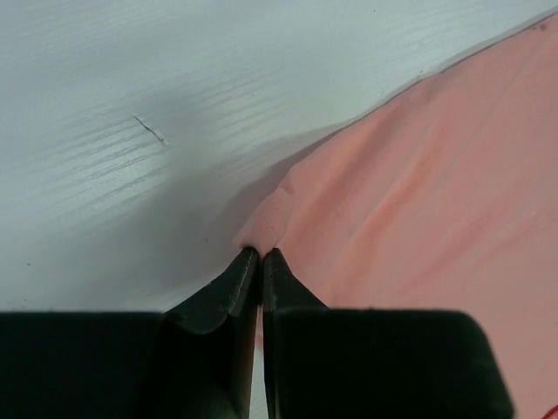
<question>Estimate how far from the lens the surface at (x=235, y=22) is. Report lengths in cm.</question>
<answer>Approximately 16.1 centimetres.</answer>
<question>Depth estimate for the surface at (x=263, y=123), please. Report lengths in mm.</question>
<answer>Approximately 174 millimetres.</answer>
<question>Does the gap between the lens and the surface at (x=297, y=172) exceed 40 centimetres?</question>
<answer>No.</answer>
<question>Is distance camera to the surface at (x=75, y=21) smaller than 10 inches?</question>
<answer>Yes.</answer>
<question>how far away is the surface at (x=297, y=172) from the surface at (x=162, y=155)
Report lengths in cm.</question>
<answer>Approximately 6.9 centimetres.</answer>
